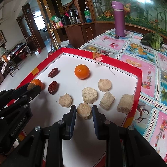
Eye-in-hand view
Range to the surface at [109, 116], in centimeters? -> 12
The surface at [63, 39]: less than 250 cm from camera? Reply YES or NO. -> YES
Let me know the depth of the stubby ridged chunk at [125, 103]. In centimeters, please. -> 11
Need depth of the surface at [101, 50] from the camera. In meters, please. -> 0.27
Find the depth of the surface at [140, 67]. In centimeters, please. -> 18
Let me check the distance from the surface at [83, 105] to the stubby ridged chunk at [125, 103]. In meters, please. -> 0.07
